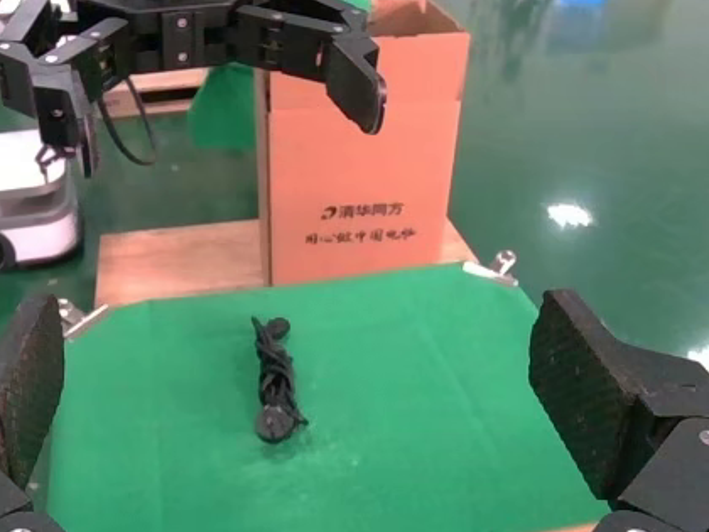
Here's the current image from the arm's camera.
[request] How far from the camera would you say point column 659, row 95 is?
[reply] 312 cm.
[request] How far from the camera would you say point column 218, row 272 is?
[reply] 210 cm.
[request] How far from the camera would you say point column 616, row 200 is?
[reply] 245 cm.
[request] How far from the camera would you say point column 286, row 176 is?
[reply] 155 cm.
[request] How far from the camera would you say point column 85, row 355 is?
[reply] 84 cm.
[request] How far from the camera would you say point column 274, row 313 is?
[reply] 93 cm.
[request] How far from the camera would you say point column 618, row 156 is?
[reply] 269 cm.
[request] What's the straight distance from point column 618, row 156 over to point column 286, row 176?
[reply] 156 cm.
